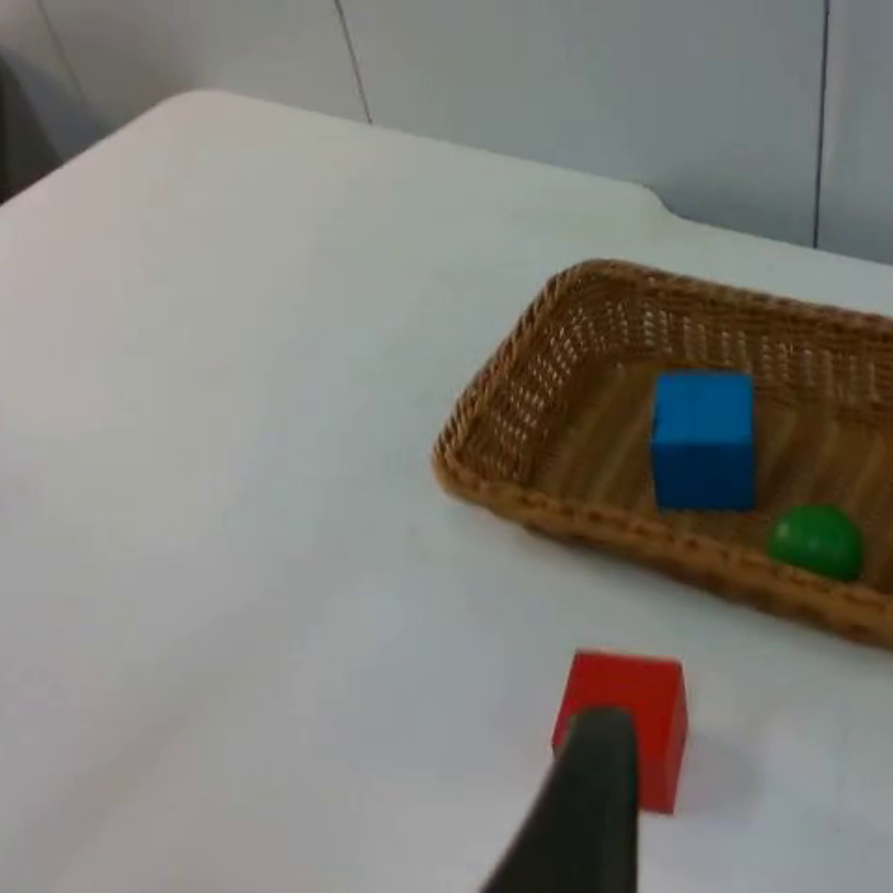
- How far from the camera would you say the red cube located at column 644, row 687 is? Reply in plain English.
- Seen from the camera, the red cube located at column 644, row 687 lies at a depth of 47.1 cm.
- Ignore everything else; how wide is the blue cube located at column 702, row 428? Reply in plain English.
- The physical width of the blue cube located at column 702, row 428 comes out to 4.9 cm.
- How far away does the blue cube located at column 702, row 428 sit from the point where this was shot? Reply in plain English.
- The depth at the blue cube located at column 702, row 428 is 55.5 cm.
- How long would the blue cube located at column 702, row 428 be if I held it up to a ruler? Reply in plain English.
- The actual length of the blue cube located at column 702, row 428 is close to 7.0 cm.
